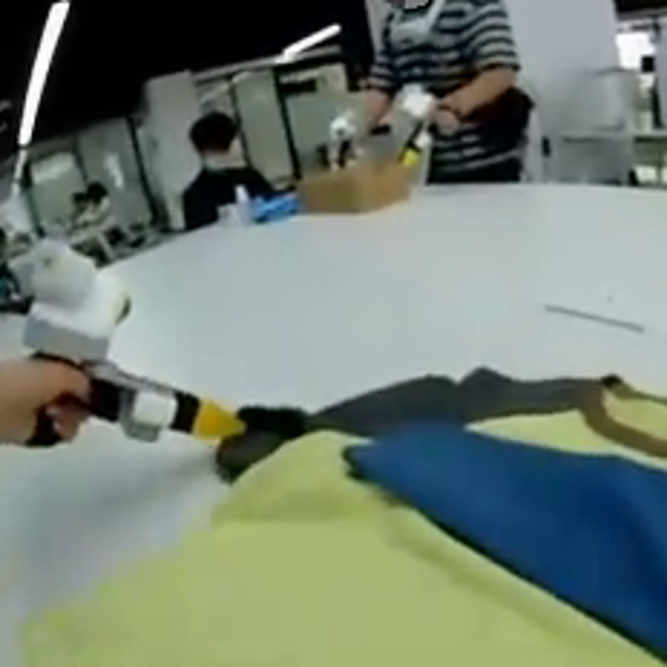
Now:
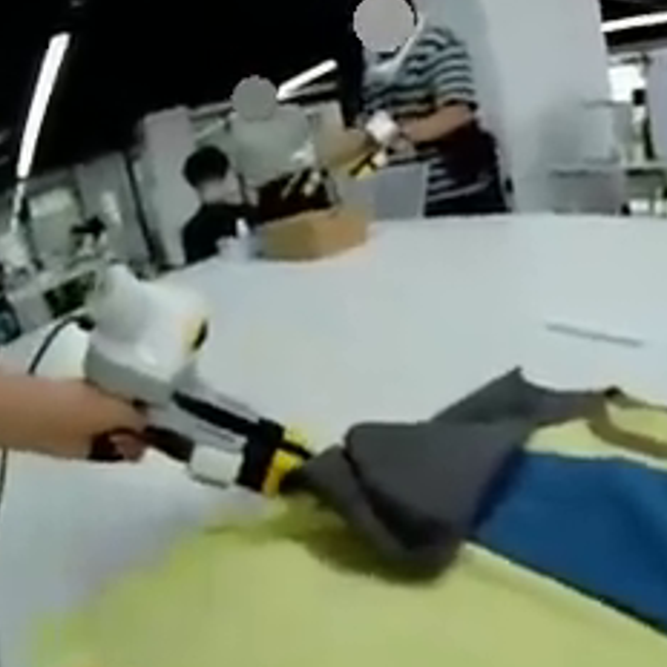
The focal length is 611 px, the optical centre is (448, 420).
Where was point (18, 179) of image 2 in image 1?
[20, 147]
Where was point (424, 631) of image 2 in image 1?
[410, 638]
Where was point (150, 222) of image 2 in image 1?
[153, 187]
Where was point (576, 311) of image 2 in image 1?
[578, 291]
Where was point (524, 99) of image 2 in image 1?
[531, 65]
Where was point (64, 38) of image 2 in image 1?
[64, 6]
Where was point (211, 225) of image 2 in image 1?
[214, 191]
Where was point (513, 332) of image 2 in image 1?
[511, 312]
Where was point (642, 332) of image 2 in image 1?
[645, 315]
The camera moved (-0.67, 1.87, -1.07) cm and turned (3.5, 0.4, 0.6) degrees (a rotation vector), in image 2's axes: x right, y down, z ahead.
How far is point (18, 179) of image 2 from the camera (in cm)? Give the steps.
In image 1: (20, 147)
Lens distortion: too large to triangulate
Depth by eye ≈ 400.6 cm
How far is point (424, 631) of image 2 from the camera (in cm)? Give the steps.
In image 1: (410, 638)
Lens distortion: too large to triangulate
Depth by eye ≈ 27.3 cm
